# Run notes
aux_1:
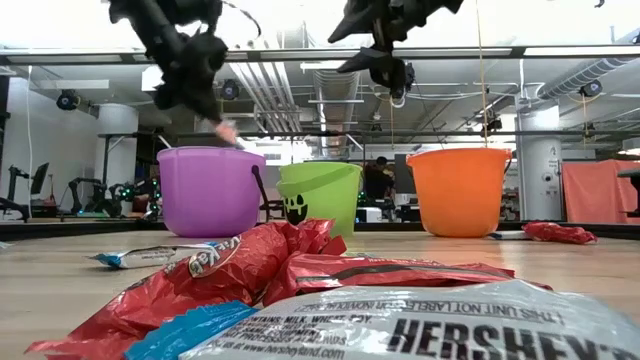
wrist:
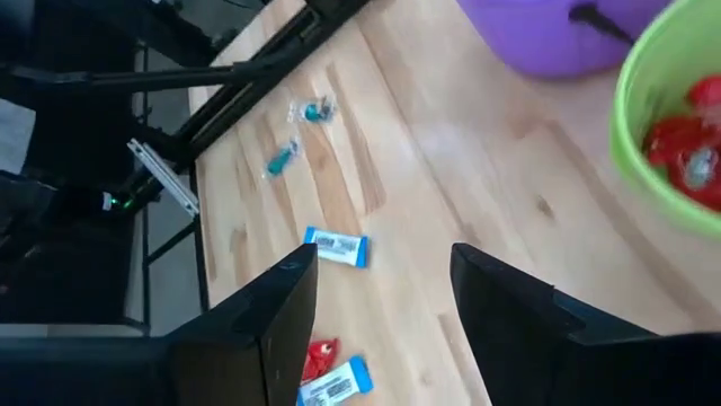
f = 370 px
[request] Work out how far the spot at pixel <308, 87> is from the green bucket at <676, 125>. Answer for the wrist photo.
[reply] I get 42.0 cm.
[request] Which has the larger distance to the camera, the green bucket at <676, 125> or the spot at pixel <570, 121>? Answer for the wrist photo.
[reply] The spot at pixel <570, 121> is the farther one.
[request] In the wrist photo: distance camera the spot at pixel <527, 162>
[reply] Around 32.7 cm.
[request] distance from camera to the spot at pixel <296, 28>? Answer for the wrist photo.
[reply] The camera is 56.6 cm from the spot at pixel <296, 28>.
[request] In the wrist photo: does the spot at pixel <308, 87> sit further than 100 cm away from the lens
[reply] no
